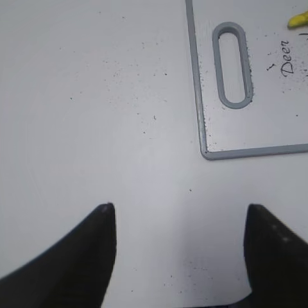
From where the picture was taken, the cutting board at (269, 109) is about 36.5 cm away.
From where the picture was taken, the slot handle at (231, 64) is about 38.1 cm away.
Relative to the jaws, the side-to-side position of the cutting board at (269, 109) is 10.5 cm to the right.
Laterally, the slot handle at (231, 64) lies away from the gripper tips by 6.5 cm to the right.
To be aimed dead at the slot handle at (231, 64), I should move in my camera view up.
